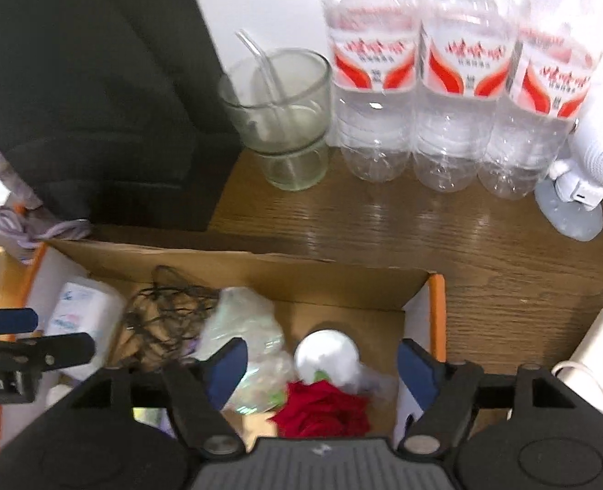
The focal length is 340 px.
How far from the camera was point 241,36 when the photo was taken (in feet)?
0.832

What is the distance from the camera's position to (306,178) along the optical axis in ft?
1.006

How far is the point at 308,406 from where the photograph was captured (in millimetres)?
186

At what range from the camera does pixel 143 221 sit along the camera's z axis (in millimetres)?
324

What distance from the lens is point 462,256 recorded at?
25.8cm

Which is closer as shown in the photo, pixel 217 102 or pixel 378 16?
pixel 378 16

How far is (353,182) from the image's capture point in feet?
1.027

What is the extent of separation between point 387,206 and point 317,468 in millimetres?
266

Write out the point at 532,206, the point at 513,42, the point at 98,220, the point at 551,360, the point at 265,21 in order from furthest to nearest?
1. the point at 98,220
2. the point at 532,206
3. the point at 265,21
4. the point at 551,360
5. the point at 513,42

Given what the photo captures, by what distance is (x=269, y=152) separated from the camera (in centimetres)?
27.1

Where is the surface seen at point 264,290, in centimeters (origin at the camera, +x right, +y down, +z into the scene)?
(-2.7, 3.3, 24.5)

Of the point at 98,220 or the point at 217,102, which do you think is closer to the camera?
the point at 217,102

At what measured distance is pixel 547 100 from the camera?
17.1 cm

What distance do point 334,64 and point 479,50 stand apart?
98 millimetres

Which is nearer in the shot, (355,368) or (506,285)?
(355,368)

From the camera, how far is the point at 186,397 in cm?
7.2

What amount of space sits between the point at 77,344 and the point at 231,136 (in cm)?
24.3

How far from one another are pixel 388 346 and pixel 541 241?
172 mm

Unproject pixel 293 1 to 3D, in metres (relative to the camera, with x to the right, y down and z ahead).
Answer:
(-0.009, -0.190, 0.217)

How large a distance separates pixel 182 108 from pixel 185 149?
0.034m

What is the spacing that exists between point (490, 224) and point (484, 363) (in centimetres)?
12.3

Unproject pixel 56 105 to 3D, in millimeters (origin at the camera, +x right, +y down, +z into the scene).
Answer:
(-195, -113, 201)

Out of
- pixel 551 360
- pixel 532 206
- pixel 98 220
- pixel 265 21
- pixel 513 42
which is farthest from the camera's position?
pixel 98 220
